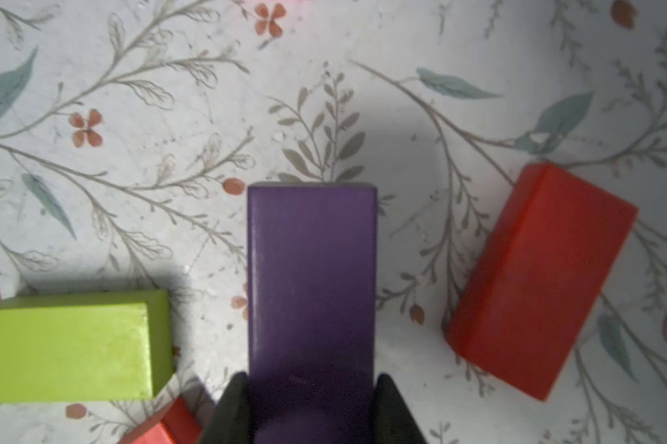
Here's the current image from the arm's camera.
Prompt: Work out how long the red block at (558, 236) is. [millimetres] A rough figure will do. Answer in JSON.
Response: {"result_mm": 59}

